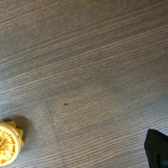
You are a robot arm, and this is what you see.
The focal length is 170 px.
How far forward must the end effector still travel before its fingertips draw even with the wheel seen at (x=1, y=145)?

0.072 m in the pointing direction.

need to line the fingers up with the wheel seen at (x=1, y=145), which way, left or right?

Easy: left.

